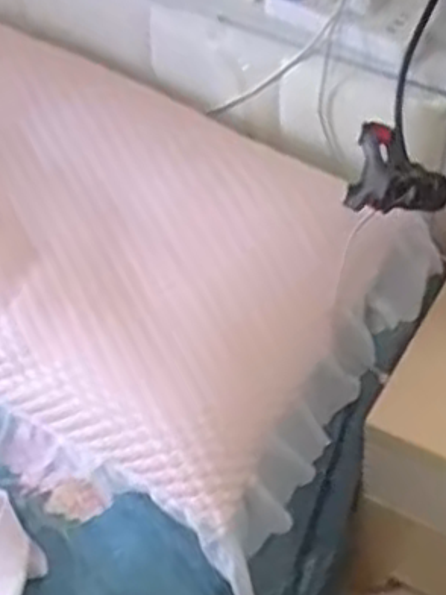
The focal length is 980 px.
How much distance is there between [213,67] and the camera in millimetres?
1252

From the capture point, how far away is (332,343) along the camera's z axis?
3.435 feet

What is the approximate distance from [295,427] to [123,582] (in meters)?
0.228

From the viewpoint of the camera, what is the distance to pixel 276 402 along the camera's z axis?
1013 mm

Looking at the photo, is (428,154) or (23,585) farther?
(428,154)

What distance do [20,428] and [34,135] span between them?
41.5 cm

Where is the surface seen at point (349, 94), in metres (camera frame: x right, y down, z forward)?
(0.142, -0.226, 1.086)

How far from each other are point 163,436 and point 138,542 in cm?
10.5

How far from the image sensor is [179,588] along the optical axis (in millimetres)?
955

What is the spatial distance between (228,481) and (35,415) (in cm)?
25.0

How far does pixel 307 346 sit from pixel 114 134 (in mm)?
467

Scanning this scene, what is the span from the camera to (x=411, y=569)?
1.333 meters

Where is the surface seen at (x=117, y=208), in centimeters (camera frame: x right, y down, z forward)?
(-14.7, -12.5, 140.1)

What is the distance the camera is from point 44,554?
991 millimetres

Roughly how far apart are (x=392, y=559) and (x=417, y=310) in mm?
408

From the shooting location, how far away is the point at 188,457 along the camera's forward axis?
966 mm

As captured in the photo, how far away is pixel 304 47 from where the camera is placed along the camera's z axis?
107.9cm

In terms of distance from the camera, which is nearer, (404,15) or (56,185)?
(404,15)

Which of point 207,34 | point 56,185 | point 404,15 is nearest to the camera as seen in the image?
point 404,15

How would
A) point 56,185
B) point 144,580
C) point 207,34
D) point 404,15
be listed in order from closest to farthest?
point 144,580 < point 404,15 < point 207,34 < point 56,185

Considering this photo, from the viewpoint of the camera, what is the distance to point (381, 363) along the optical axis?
110.4 cm

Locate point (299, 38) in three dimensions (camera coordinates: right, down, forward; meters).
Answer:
(0.086, -0.290, 1.096)
